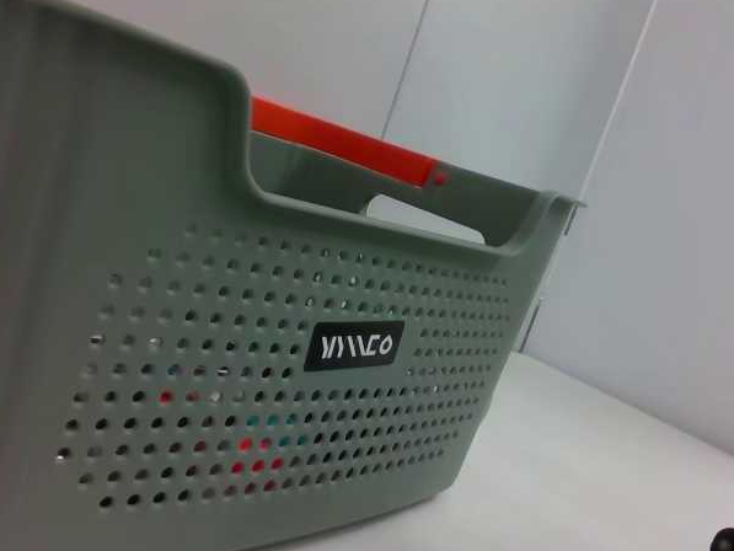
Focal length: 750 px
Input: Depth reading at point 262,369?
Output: Roughly 11.3 inches
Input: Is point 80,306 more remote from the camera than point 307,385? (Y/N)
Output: N
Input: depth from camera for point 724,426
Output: Roughly 32.7 inches
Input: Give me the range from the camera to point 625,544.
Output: Roughly 19.2 inches
